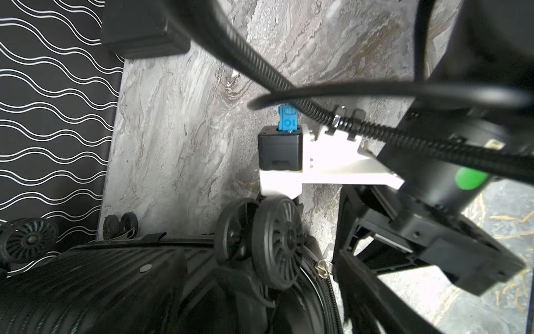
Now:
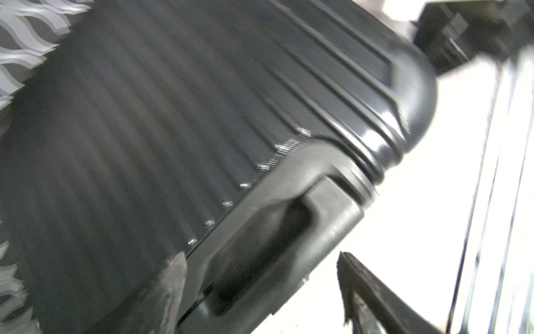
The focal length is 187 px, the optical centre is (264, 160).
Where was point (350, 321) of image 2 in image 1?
on the gripper
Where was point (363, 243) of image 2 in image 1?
out of view
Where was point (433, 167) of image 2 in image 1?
[450, 319]
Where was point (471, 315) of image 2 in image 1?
out of view
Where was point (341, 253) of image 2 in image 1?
moved
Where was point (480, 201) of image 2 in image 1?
out of view
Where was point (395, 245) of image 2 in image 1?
out of view
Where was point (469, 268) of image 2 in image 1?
out of view
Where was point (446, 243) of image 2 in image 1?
out of view
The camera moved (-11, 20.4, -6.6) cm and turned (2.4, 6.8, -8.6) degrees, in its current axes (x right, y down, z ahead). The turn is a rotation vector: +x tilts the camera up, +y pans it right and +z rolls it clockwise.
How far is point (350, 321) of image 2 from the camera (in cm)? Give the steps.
Same point in image 1: it moves with the camera, so can't triangulate
Estimated depth ≈ 7.9 cm
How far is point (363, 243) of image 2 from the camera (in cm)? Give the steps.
Same point in image 1: out of view, so can't triangulate
Estimated depth ≈ 30.8 cm
